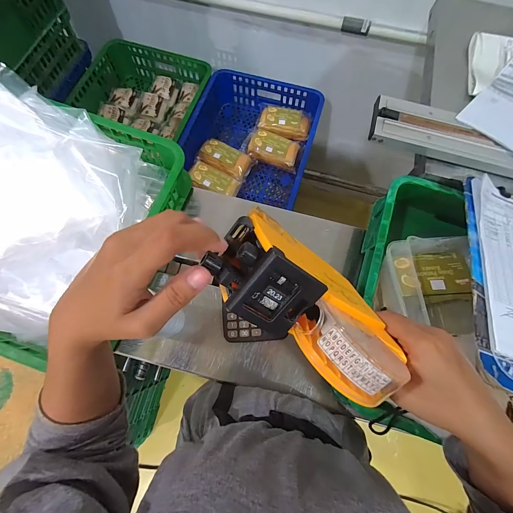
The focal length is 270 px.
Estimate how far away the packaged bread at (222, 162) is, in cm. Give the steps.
Opposite edges: (201, 146), (249, 170)
Physical span ≈ 19.6 cm
Apparent span = √((249 - 201)² + (170 - 146)²) = 54 px
Distance = focal length · physical span / apparent span = 270 · 19.6 / 54 = 98.0 cm
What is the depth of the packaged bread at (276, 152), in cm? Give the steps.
Opposite edges: (249, 141), (296, 157)
Physical span ≈ 18.9 cm
Apparent span = √((296 - 249)² + (157 - 141)²) = 50 px
Distance = focal length · physical span / apparent span = 270 · 18.9 / 50 = 102.1 cm
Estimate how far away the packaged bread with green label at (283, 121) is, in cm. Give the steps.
Opposite edges: (261, 113), (309, 130)
Physical span ≈ 19.9 cm
Apparent span = √((309 - 261)² + (130 - 113)²) = 51 px
Distance = focal length · physical span / apparent span = 270 · 19.9 / 51 = 105.4 cm
